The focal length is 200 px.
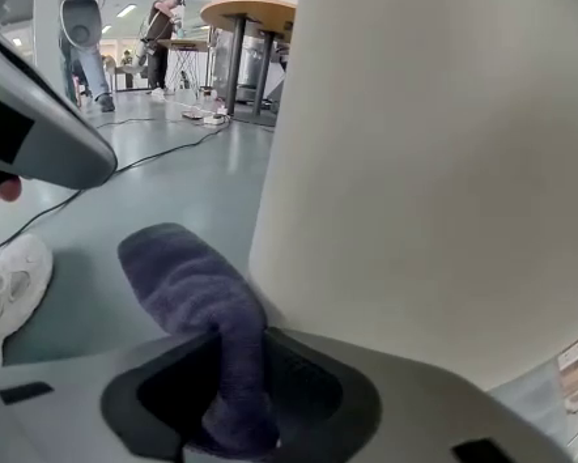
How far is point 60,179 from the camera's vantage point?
0.166 ft

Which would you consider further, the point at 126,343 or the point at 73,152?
the point at 126,343

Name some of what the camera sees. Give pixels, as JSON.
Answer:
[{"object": "bin wall", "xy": [475, 140]}, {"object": "dark purple cloth", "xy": [198, 302]}]

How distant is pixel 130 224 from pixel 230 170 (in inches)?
13.94

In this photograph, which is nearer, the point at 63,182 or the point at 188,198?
the point at 63,182

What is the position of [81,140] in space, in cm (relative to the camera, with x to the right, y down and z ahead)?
(-8.5, -4.0, 4.9)

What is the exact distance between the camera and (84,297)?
0.162 m

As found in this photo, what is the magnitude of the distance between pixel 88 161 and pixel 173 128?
1034 millimetres

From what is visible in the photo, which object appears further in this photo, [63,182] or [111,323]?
[111,323]

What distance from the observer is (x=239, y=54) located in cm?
106.6

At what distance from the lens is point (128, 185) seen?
1.234 feet

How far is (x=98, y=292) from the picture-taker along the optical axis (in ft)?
0.584

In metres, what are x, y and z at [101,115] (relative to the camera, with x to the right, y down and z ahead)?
(-1.358, -0.912, 0.925)

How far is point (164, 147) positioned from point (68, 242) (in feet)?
1.788

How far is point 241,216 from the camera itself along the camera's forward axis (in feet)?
1.353

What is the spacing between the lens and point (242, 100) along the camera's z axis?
2.113 metres

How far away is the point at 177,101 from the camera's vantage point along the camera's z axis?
5.601 ft

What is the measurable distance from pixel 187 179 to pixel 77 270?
0.352 m
